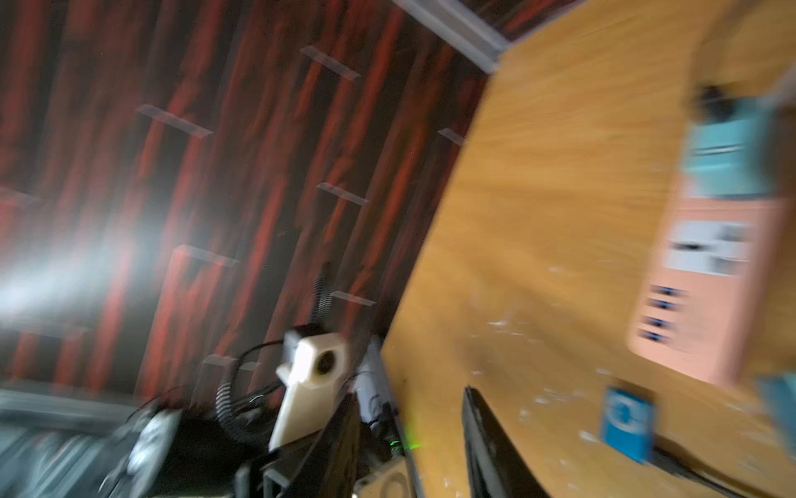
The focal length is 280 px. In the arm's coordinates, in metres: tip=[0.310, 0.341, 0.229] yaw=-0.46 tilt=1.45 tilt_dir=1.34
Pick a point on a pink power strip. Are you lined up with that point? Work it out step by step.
Pink power strip: at (700, 296)
Going straight down, the gripper lands at: (729, 483)
Offset right in the picture ≈ 0.057 m, after correcting for the viewing angle (in raw pixels, the point is left of the landing spot)
Offset up in the picture ≈ 0.076 m
Picture right, in the arm's axes = (cos(yaw), sin(yaw)) = (cos(-0.46), sin(-0.46)) = (0.896, -0.444)
Picture up, in the arm's axes = (-sin(yaw), cos(yaw)) = (0.444, 0.896)
Move = offset right × picture right + offset up × picture up = 0.057 × (0.896, -0.444) + 0.076 × (0.444, 0.896) = (0.085, 0.043) m
New position = tip + move = (0.310, 0.341) + (0.085, 0.043) = (0.395, 0.384) m
Length of the move = √(0.085² + 0.043²) = 0.095 m
Lined up (within 0.02 m)? 0.095 ≥ 0.02, so no
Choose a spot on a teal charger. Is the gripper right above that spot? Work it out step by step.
Teal charger: at (728, 164)
Going straight down, the gripper lands at: (729, 483)
Offset right in the picture ≈ 0.112 m
Offset up in the picture ≈ 0.105 m
Picture right, in the arm's axes = (cos(yaw), sin(yaw)) = (cos(-0.46), sin(-0.46)) = (0.896, -0.444)
Picture up, in the arm's axes = (-sin(yaw), cos(yaw)) = (0.444, 0.896)
Move = offset right × picture right + offset up × picture up = 0.112 × (0.896, -0.444) + 0.105 × (0.444, 0.896) = (0.147, 0.044) m
New position = tip + move = (0.310, 0.341) + (0.147, 0.044) = (0.457, 0.385) m
Length of the move = √(0.147² + 0.044²) = 0.153 m
Lined up (within 0.02 m)? 0.153 ≥ 0.02, so no
